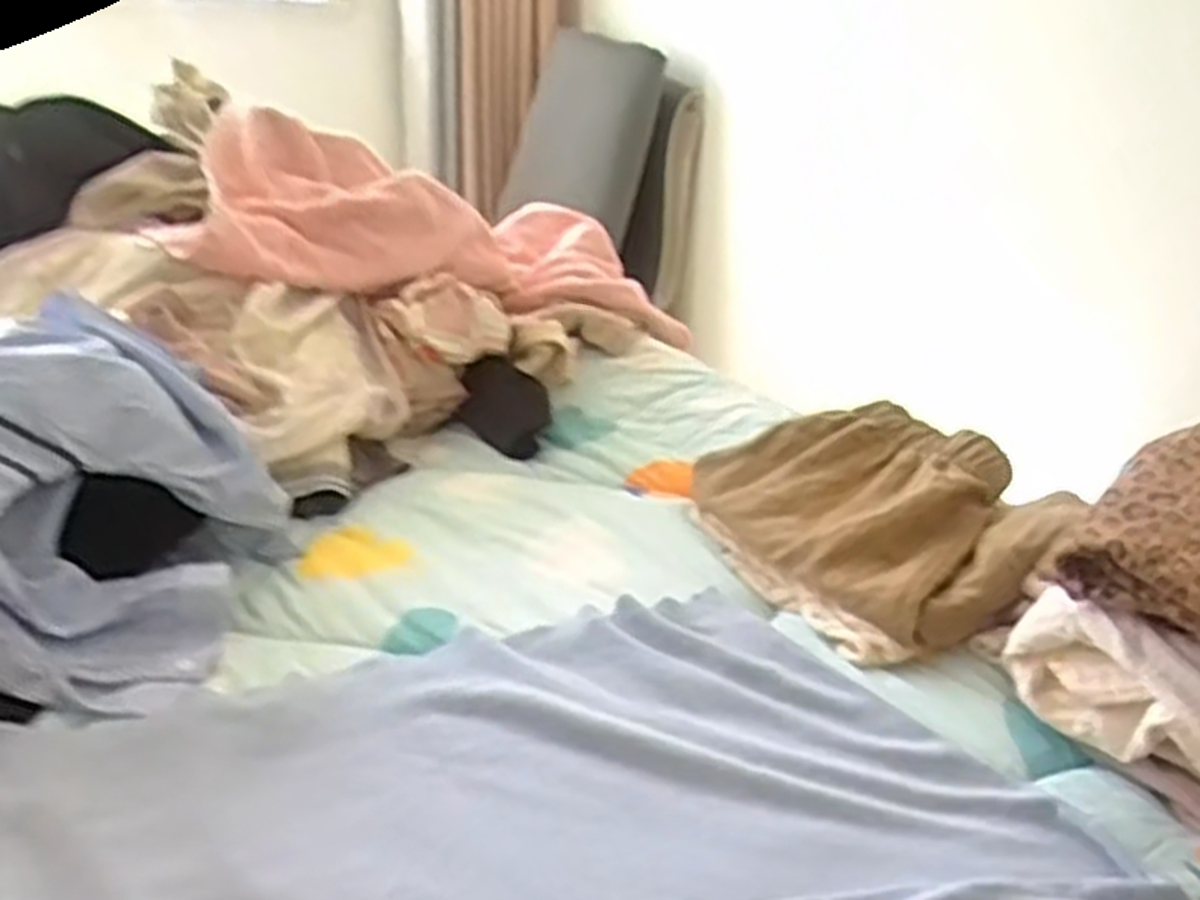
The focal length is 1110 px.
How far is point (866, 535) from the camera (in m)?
0.830
